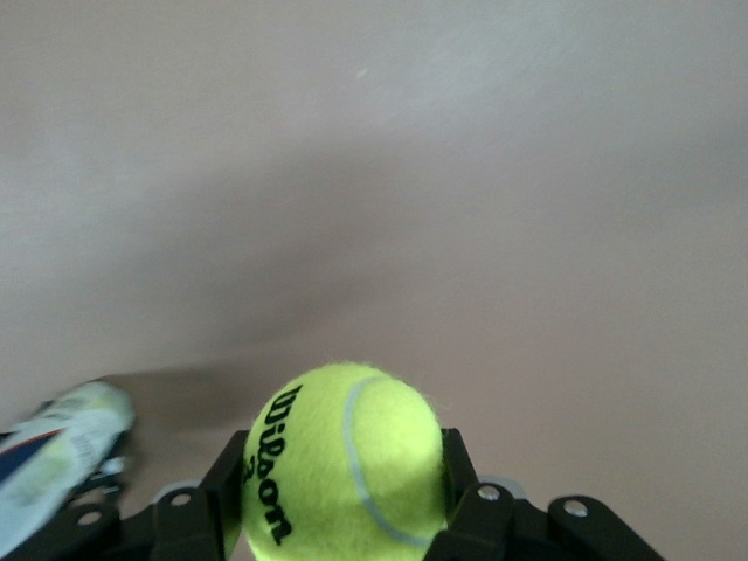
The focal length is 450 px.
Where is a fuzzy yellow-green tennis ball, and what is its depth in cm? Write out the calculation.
Pixel: (344, 470)
Edge pixels: (244, 462), (442, 462)
Apparent size = 442 - 244 = 198 px
Actual size ≈ 5.9 cm
Distance from the camera = focal length × actual size / apparent size = 450 × 5.9 / 198 = 13.4 cm
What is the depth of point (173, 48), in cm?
38.1
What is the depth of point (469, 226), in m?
0.430
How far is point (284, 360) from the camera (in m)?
0.481
